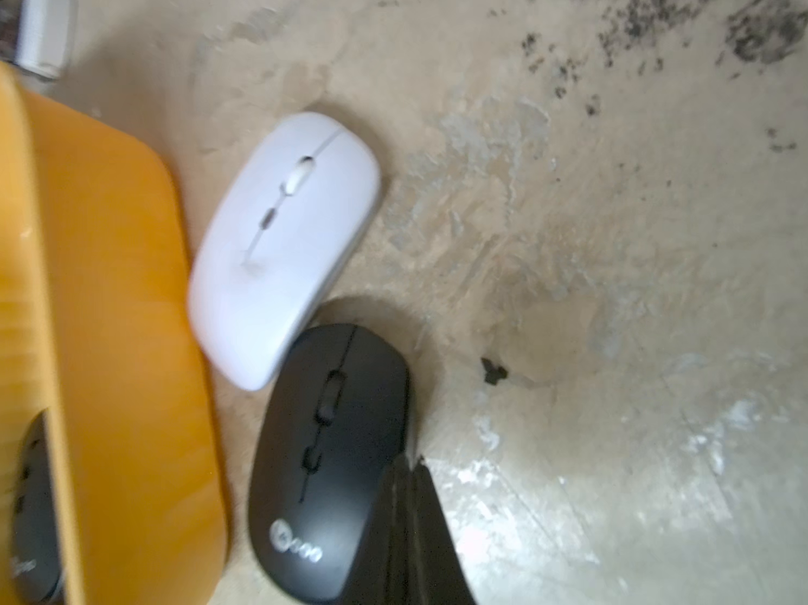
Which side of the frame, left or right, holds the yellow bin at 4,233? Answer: left
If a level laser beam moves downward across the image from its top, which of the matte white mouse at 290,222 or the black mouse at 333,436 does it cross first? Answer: the matte white mouse
